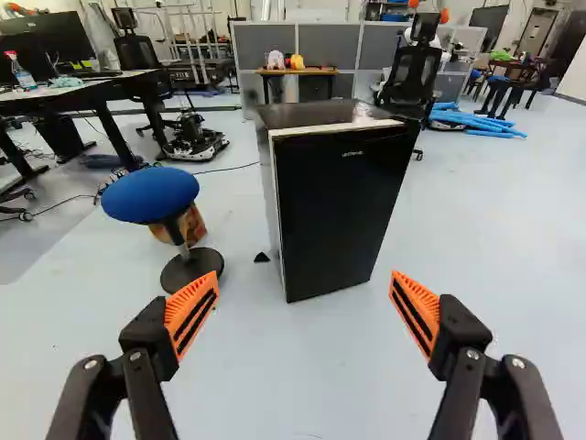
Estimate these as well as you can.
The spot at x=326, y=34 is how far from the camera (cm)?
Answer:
Somewhere near 268.0 centimetres.
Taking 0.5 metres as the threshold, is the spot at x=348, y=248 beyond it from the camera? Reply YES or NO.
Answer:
YES
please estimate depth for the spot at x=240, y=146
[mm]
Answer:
The camera is 2608 millimetres from the spot at x=240, y=146.
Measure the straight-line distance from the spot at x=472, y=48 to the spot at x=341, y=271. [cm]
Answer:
~415.6 centimetres
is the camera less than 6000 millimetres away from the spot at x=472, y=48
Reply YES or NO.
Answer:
YES
